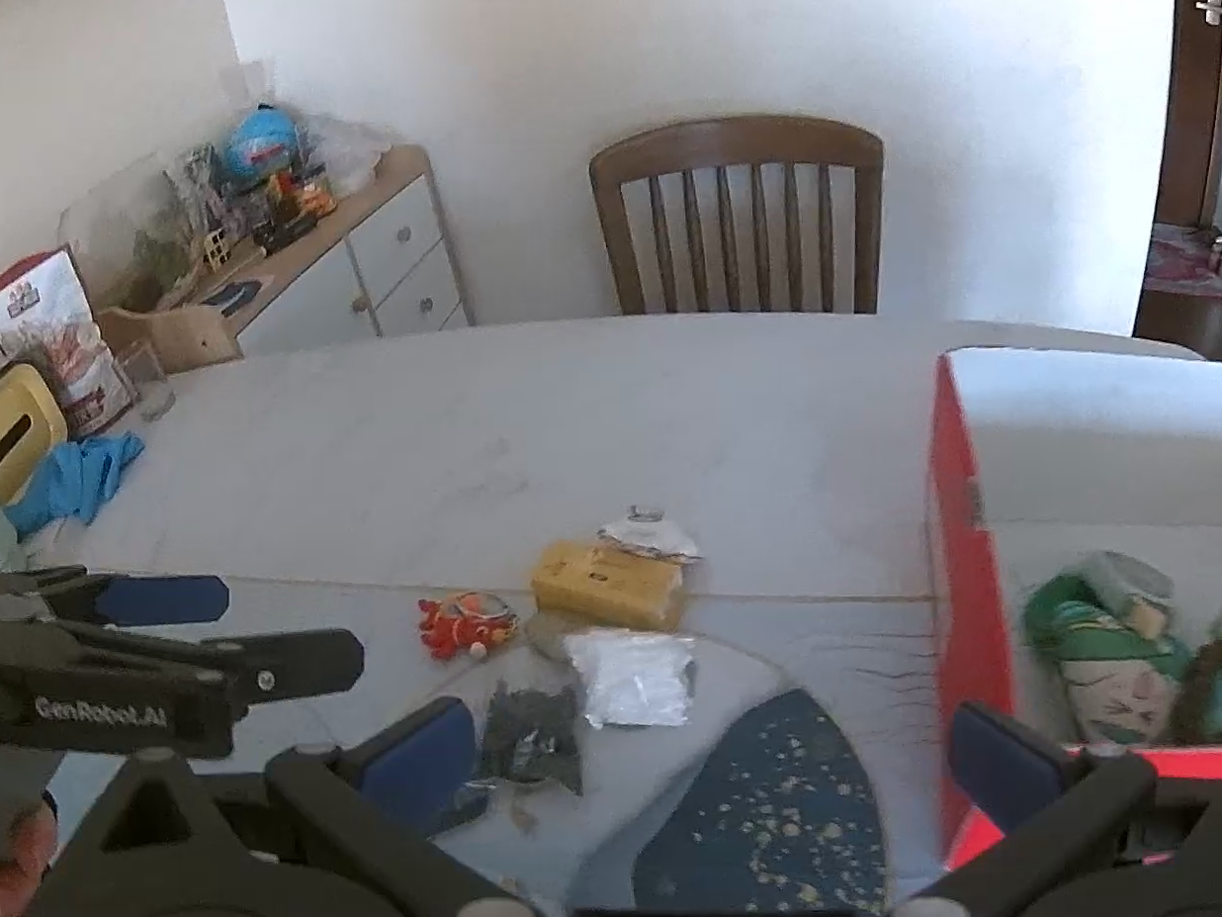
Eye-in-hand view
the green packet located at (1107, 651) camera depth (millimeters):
269
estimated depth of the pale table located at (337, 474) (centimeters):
49.6
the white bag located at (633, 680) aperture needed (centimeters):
5.2
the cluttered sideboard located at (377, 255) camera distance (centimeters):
98.4
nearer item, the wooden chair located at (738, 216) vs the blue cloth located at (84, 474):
blue cloth
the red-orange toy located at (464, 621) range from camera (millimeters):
364
